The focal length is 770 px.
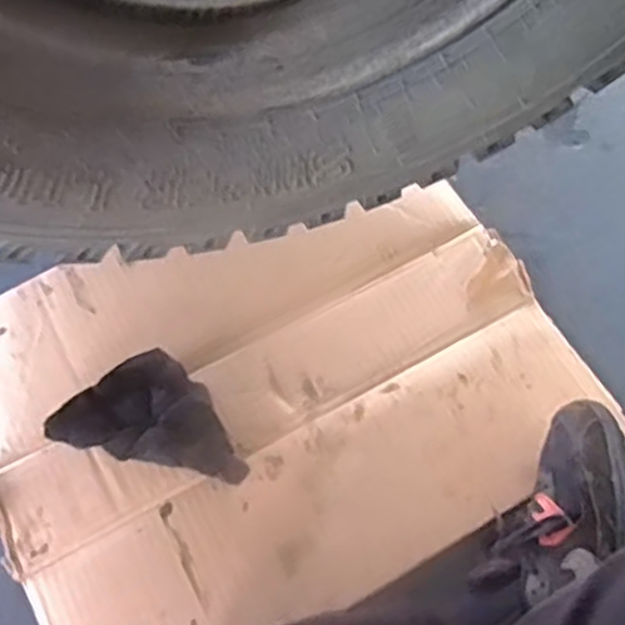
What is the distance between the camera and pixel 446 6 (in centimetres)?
44.0

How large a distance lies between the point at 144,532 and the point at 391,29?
19.56 inches

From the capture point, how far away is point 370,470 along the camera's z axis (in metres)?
0.722

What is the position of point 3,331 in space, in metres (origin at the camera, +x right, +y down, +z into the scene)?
(-0.314, 0.019, 0.786)

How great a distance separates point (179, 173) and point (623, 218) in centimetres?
58.5

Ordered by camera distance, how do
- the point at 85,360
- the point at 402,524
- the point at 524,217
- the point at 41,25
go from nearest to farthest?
the point at 41,25
the point at 402,524
the point at 85,360
the point at 524,217

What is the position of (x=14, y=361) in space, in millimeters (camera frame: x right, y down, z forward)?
(-298, 49, 774)

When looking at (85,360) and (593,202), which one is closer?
(85,360)

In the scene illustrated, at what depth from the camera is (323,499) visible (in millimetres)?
714

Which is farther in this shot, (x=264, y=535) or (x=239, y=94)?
(x=264, y=535)

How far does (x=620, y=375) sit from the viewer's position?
0.780 metres

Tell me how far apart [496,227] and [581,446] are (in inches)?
11.36

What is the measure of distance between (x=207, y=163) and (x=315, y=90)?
7.9 centimetres

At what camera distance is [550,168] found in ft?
2.891

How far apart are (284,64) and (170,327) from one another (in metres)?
0.396

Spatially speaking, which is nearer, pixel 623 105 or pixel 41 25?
pixel 41 25

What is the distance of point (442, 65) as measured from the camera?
1.522 ft

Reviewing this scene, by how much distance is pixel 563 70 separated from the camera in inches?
18.76

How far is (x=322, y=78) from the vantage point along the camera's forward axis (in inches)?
18.19

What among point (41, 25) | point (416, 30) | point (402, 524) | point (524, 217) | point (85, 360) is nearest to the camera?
point (41, 25)

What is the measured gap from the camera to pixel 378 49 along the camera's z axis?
455mm

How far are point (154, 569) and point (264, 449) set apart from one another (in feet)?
0.484

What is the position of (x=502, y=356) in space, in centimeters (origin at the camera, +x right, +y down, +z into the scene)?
(19.4, 4.5, 77.5)
